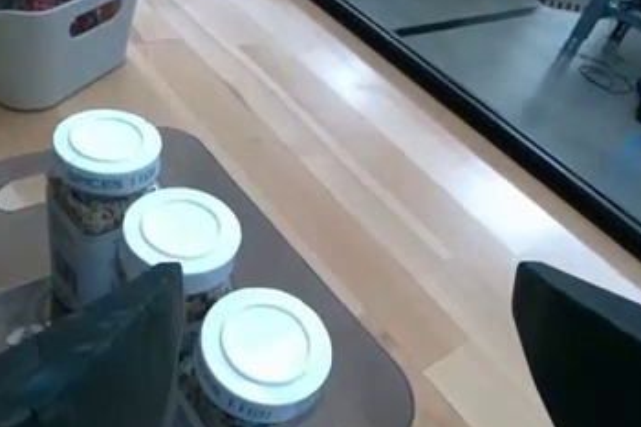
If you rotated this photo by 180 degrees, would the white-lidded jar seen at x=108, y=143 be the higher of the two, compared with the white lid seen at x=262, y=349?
No.
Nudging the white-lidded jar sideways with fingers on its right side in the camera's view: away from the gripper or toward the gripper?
Away from the gripper.
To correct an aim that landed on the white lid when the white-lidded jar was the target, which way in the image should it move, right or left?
Left.
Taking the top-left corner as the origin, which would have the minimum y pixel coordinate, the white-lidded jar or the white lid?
The white-lidded jar.
